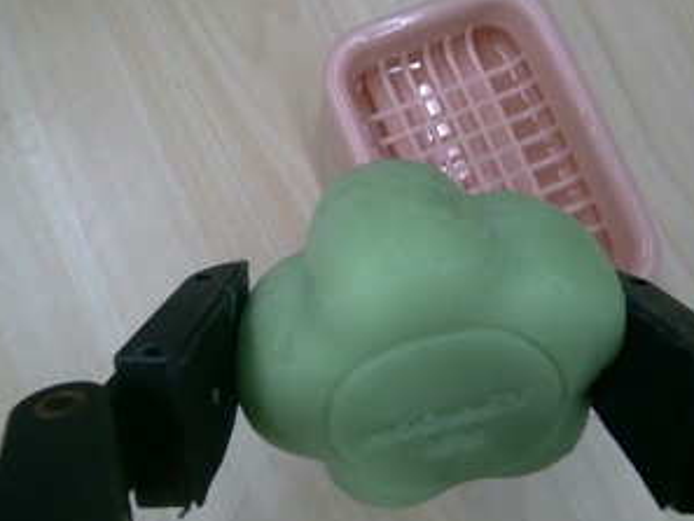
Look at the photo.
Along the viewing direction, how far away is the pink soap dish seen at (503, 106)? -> Measured from the camera, the pink soap dish seen at (503, 106) is 18.6 cm away.
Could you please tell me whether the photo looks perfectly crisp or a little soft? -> The photo looks a little soft, without crisp fine detail.
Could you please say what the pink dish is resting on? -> The pink dish is resting on a light wood-grain surface.
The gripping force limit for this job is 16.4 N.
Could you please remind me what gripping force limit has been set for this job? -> The gripping force limit is set to 16.4 N.
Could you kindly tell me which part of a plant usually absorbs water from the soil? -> The roots
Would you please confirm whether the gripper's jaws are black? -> Yes, the gripper's jaws are black.
